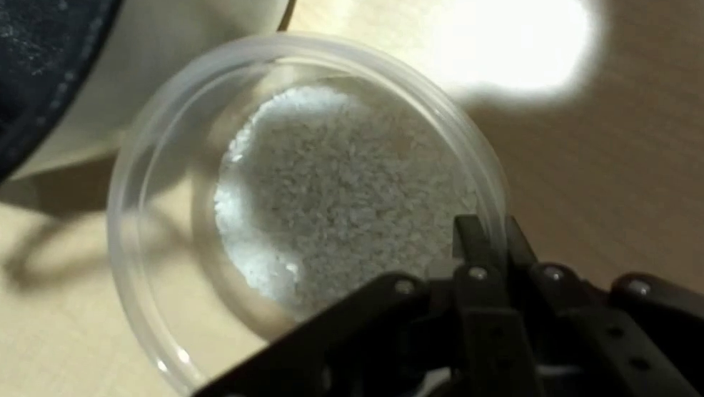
Q1. Estimate the true distance between pixel (x=53, y=58) and pixel (x=470, y=298).
A1. I'd say 10.0 inches.

Q2. From this vantage point, how far off is pixel (x=623, y=160)?
A2. About 9.3 inches.

Q3. Work out which of pixel (x=171, y=9) and pixel (x=543, y=157) is closer to the camera.
A3. Should be pixel (x=171, y=9).

